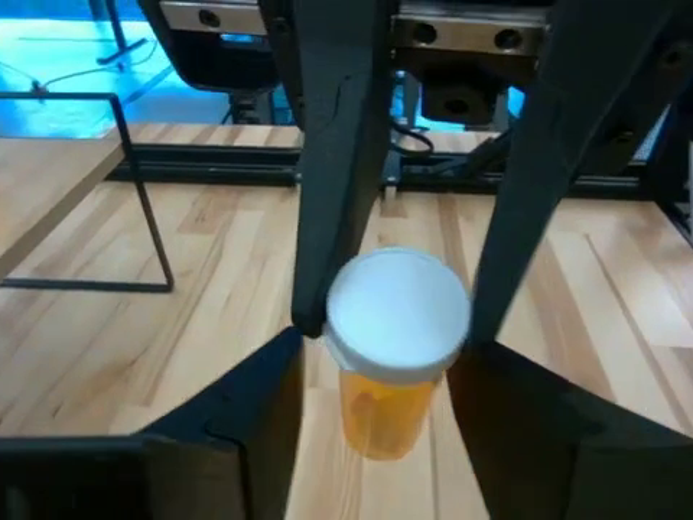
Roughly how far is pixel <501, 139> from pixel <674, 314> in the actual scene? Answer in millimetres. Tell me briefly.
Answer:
249 millimetres or so.
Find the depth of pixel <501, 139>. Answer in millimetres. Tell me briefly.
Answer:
Depth: 539 millimetres.
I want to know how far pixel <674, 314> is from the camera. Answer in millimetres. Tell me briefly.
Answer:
Close to 412 millimetres.
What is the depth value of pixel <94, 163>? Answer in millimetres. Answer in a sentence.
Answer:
Its depth is about 316 millimetres.
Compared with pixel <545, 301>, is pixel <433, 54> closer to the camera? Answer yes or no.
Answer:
Yes
